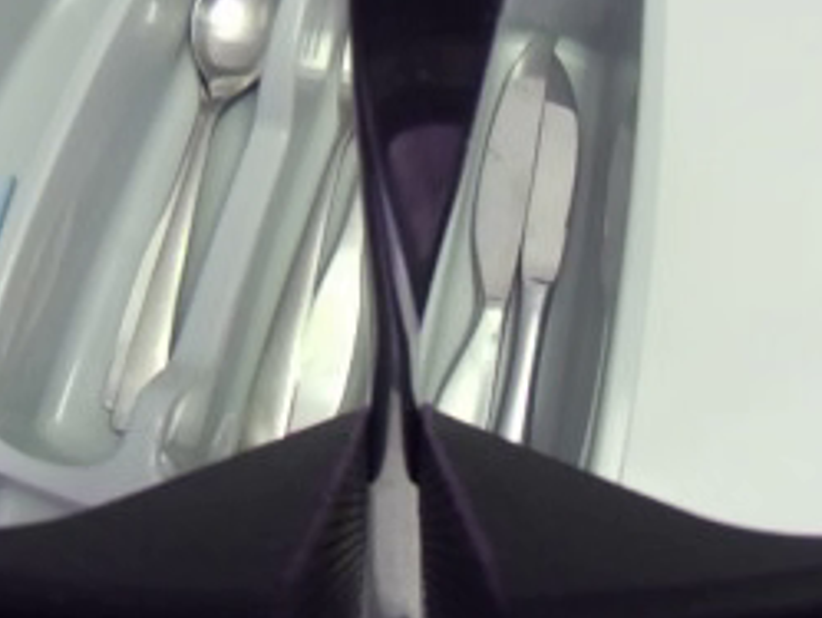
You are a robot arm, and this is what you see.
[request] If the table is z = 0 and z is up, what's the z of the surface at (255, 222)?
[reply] 0.025 meters
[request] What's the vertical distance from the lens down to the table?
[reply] 0.253 meters
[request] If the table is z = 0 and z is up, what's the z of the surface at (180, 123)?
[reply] 0.000 meters
